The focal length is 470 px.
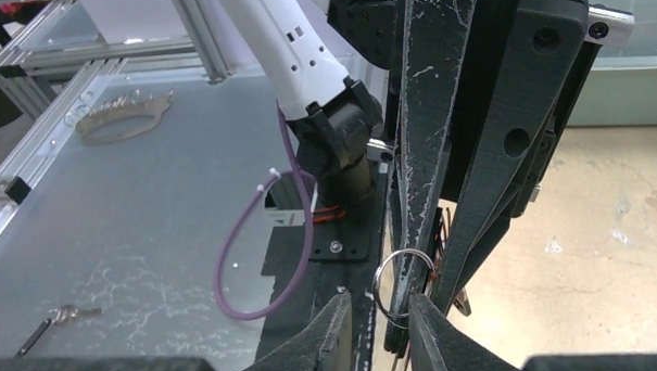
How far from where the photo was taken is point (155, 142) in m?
0.727

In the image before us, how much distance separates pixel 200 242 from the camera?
1.881 ft

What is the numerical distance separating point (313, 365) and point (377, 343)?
0.387 m

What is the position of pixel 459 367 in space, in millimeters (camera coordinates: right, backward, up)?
(22, -77, -31)

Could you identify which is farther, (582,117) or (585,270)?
(582,117)

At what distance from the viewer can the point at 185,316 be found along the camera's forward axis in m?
0.510

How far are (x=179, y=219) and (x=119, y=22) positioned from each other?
600mm

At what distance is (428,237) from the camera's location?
154mm

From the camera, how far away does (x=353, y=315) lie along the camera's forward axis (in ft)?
1.534

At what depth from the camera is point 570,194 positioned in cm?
50.1

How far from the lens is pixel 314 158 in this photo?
48.1 cm

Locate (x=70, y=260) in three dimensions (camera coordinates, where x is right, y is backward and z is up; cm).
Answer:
(-30.8, -60.3, -9.1)

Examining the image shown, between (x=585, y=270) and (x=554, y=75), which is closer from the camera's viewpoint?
(x=554, y=75)

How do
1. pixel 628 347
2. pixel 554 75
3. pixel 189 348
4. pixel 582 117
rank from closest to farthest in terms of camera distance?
pixel 554 75, pixel 628 347, pixel 189 348, pixel 582 117

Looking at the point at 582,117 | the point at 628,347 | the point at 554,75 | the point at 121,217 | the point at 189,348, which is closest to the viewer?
the point at 554,75

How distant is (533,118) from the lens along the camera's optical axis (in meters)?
0.144

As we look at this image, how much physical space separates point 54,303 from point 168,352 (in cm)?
17.2

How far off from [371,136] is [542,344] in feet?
0.843

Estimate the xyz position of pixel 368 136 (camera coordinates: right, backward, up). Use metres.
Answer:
(0.042, -0.478, 0.050)

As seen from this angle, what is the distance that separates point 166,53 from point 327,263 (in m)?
0.634

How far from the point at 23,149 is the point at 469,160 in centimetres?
81.3

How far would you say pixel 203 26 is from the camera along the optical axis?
2.454 ft

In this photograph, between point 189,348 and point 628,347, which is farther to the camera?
point 189,348
